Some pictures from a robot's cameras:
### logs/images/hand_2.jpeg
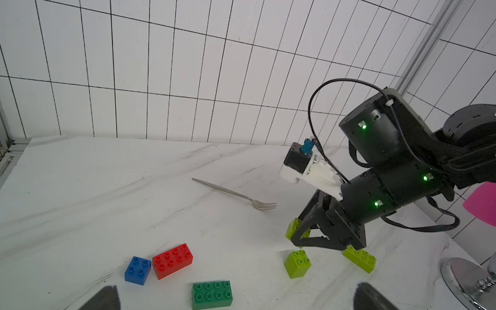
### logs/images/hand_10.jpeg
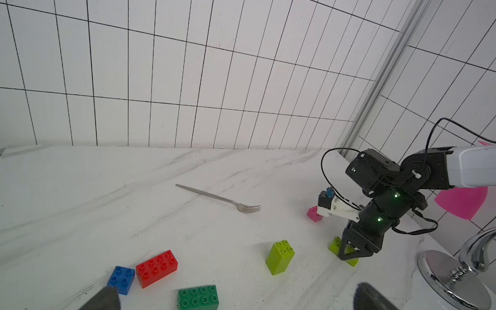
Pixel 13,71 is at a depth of 48.1 cm.
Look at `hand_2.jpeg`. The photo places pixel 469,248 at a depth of 74.6 cm.
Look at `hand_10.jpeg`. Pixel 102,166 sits 53.3 cm from the camera.
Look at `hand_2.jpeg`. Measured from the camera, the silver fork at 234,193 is 57.1 cm away.
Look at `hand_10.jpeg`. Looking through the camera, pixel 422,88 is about 83.4 cm away.
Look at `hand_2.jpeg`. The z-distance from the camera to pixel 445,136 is 27.7 cm.
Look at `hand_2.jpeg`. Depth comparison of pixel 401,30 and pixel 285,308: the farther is pixel 401,30.
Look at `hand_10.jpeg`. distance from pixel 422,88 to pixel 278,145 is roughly 49.9 cm
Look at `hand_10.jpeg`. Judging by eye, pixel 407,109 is 87.1 cm from the camera.
